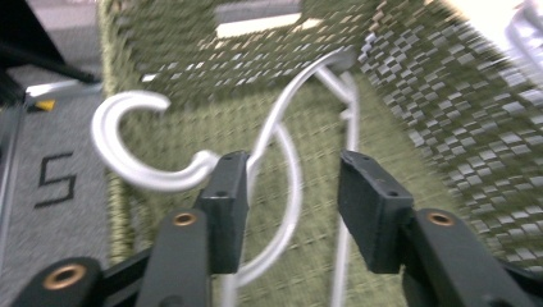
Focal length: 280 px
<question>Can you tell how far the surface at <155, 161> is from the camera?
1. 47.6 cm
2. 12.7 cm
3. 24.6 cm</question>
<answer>3</answer>
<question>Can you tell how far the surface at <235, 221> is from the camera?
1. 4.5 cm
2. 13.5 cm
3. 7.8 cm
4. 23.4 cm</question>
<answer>3</answer>
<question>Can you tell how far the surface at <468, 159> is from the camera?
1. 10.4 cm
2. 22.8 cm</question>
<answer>2</answer>
